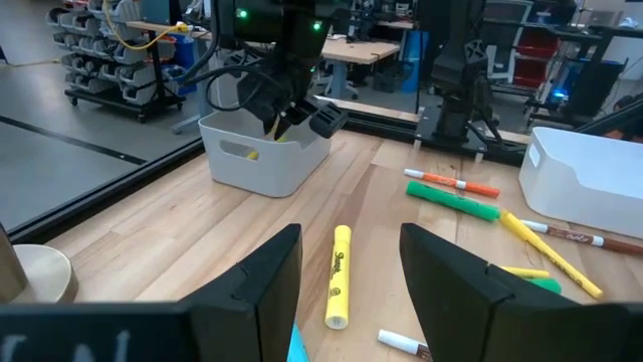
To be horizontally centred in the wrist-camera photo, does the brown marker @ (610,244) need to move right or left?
left
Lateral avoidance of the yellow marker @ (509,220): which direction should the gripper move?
left
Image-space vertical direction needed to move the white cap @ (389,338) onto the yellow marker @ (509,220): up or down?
up
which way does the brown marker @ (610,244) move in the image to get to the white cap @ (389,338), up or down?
down
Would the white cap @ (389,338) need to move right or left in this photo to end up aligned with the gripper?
left
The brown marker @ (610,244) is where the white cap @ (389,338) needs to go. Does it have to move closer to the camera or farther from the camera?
farther
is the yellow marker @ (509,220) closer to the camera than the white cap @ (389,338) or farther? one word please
farther
